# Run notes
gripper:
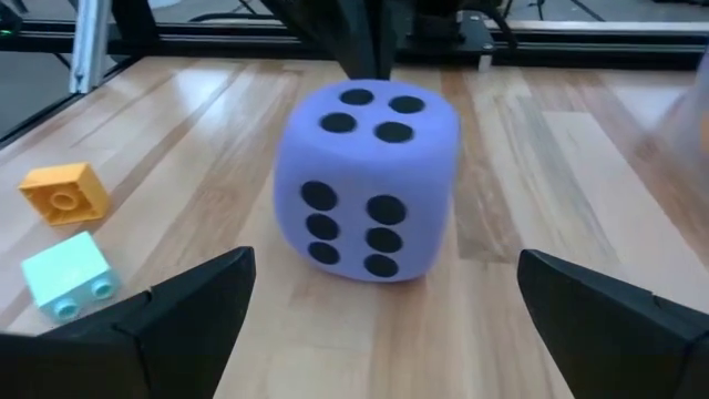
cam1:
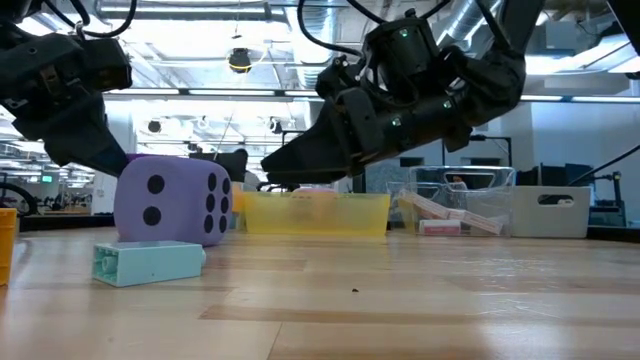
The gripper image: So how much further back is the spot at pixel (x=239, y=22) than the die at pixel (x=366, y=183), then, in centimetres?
Approximately 36.2cm
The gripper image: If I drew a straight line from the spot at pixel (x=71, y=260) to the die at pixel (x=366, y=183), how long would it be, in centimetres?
Approximately 16.2cm
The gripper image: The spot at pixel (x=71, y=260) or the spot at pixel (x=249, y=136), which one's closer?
The spot at pixel (x=71, y=260)
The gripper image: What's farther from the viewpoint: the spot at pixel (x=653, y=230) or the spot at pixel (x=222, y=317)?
The spot at pixel (x=653, y=230)
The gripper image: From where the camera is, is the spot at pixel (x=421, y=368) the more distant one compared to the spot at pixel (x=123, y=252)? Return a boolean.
False
